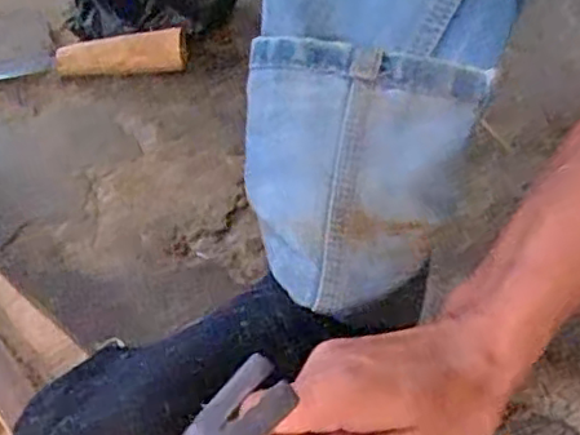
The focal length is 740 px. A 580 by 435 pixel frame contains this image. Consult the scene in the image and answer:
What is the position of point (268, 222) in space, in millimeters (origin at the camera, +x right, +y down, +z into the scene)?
(-12, 3, 383)

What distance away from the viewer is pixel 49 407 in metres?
0.372

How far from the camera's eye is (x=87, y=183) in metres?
0.629

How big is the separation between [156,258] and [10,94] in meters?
0.271

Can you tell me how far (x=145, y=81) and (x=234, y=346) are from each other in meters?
0.400

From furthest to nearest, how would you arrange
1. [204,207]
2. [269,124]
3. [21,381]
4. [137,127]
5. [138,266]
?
[137,127] → [204,207] → [138,266] → [21,381] → [269,124]

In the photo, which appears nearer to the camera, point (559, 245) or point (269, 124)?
point (559, 245)

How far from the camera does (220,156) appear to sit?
26.20 inches

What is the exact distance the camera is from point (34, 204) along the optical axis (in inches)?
23.92

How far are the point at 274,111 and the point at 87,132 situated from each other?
346mm

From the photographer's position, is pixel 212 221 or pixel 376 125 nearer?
pixel 376 125

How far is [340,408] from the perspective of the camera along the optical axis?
31.9 centimetres

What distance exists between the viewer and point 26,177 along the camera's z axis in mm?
629

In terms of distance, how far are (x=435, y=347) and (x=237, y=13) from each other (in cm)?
52.1

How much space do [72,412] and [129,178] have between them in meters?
0.296

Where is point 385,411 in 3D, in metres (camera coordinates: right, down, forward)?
(0.040, 0.082, 0.319)

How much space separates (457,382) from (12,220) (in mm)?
405

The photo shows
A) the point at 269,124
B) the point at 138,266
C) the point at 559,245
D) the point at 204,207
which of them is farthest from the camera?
the point at 204,207

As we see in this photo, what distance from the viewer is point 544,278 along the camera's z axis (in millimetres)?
340

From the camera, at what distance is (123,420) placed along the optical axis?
37.7 cm

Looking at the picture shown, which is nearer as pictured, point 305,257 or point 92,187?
point 305,257

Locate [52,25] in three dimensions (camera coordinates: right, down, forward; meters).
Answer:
(-0.264, -0.214, 0.793)

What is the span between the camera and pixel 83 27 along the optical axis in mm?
758
